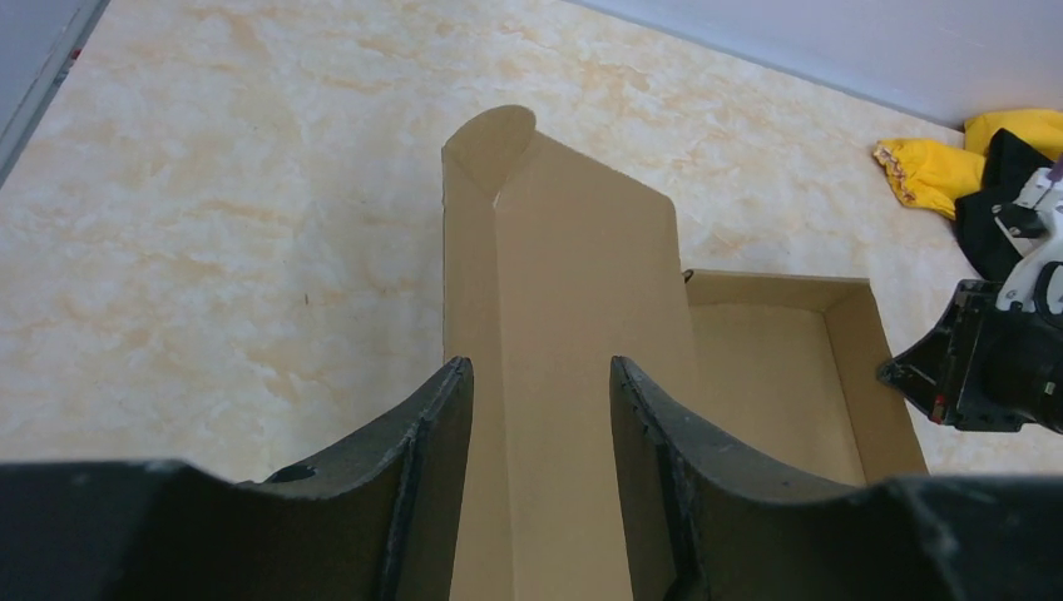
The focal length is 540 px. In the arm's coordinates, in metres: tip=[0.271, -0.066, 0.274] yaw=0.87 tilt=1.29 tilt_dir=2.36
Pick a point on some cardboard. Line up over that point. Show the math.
Cardboard: pixel (563, 281)
Spot straight below the gripper: (442, 471)
Offset right in the picture ~ 0.047 m
Offset up in the picture ~ 0.090 m
Picture right, in the arm's axes = (cos(yaw), sin(yaw)) = (cos(0.87), sin(0.87)) = (0.645, 0.764)
Picture up, in the arm's axes = (-sin(yaw), cos(yaw)) = (-0.764, 0.645)
Move = offset right * picture right + offset up * picture up = 0.047 * (0.645, 0.764) + 0.090 * (-0.764, 0.645) = (-0.038, 0.094) m
Goal = tip + move = (0.271, -0.066) + (-0.038, 0.094) = (0.233, 0.028) m
Length of the move = sqrt((-0.038)**2 + 0.094**2) = 0.101 m
Already lined up (within 0.02 m)? 0.101 >= 0.02, so no
